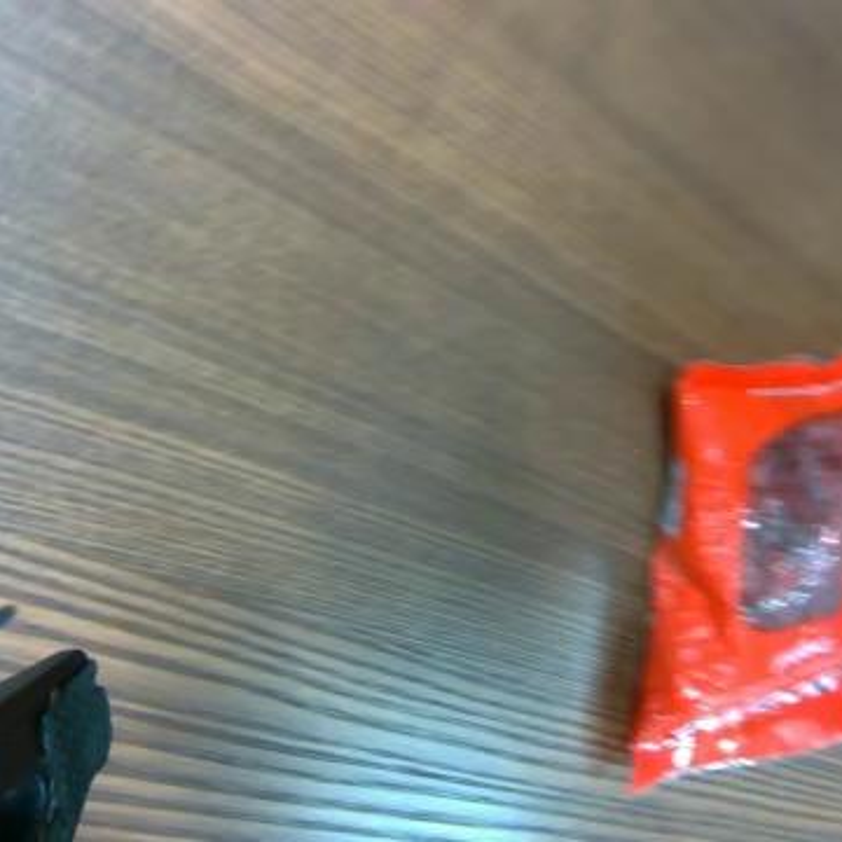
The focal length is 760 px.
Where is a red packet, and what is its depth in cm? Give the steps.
Location: (782, 433)
Endpoints: (737, 763), (792, 360)
Span in the image = √((792 - 737)² + (763 - 360)²) = 407 px
Physical span ≈ 15.7 cm
Depth = focal length × physical span / span in the image = 760 × 15.7 / 407 = 29.3 cm
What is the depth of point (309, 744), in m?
0.227
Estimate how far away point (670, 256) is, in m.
0.246
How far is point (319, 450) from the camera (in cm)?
20.8
